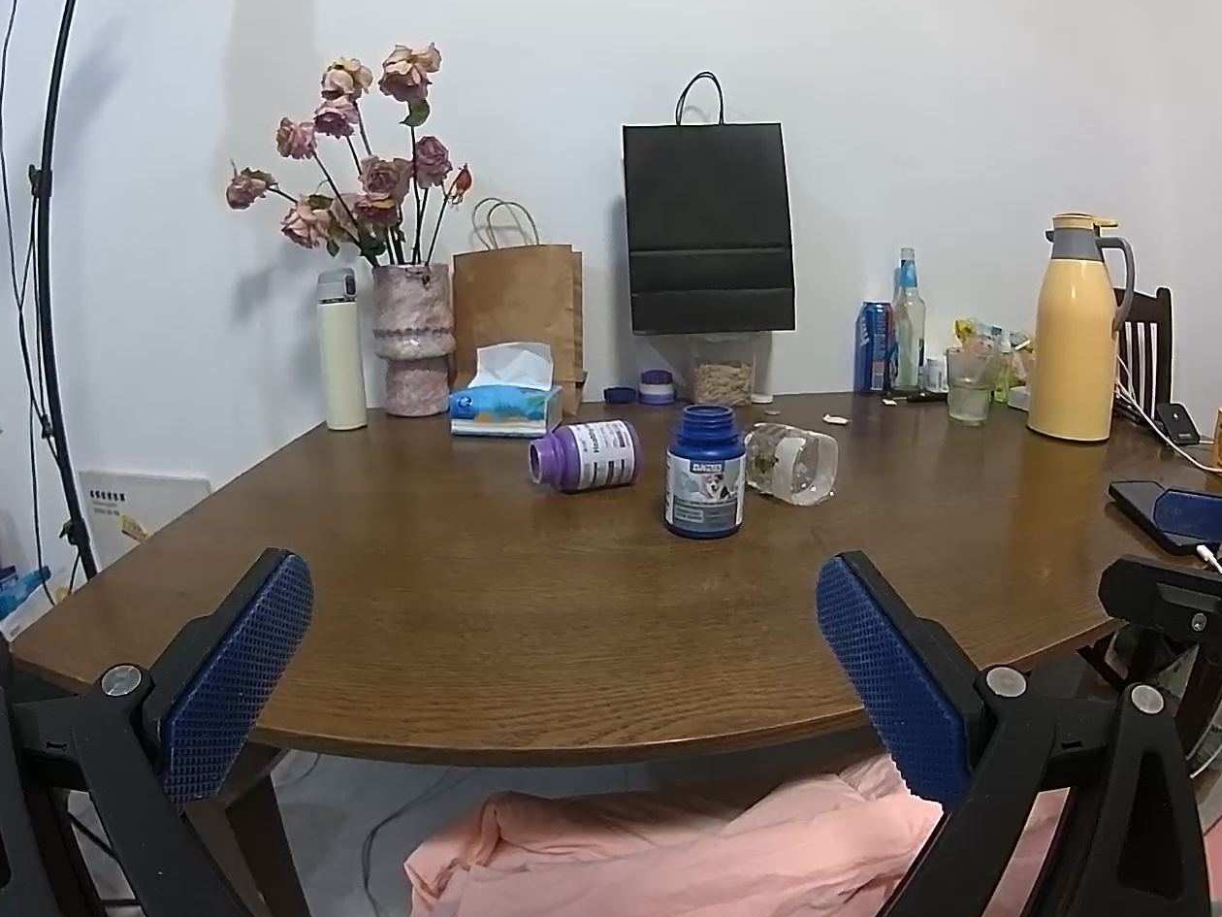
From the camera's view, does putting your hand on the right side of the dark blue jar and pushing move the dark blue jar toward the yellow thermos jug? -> no
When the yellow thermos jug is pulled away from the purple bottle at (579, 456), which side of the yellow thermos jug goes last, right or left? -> left
